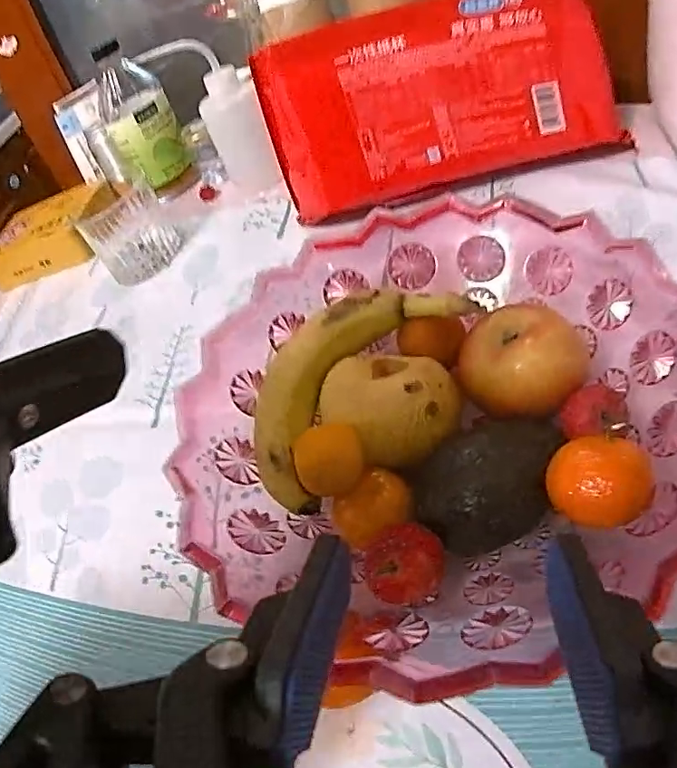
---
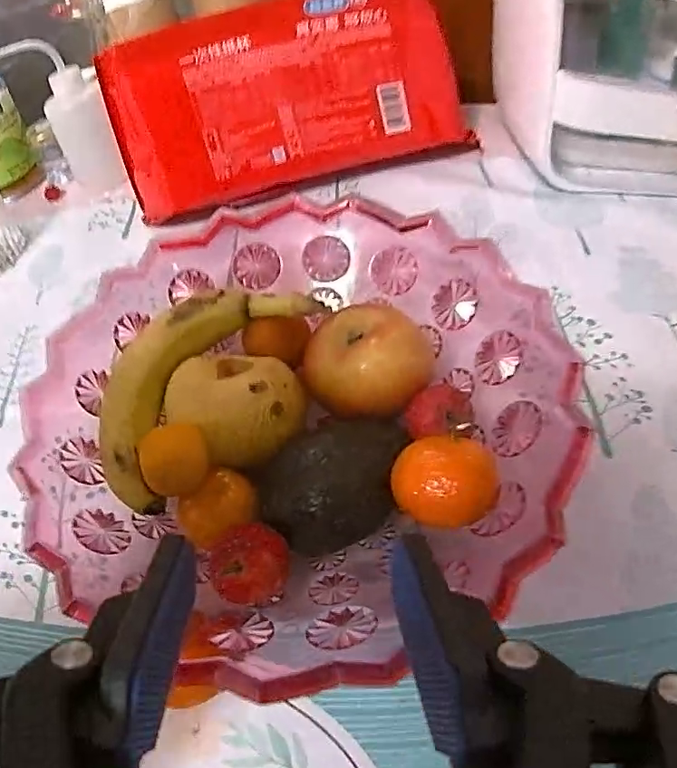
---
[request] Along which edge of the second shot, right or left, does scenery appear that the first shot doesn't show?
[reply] right
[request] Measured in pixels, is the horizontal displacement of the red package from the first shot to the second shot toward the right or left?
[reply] left
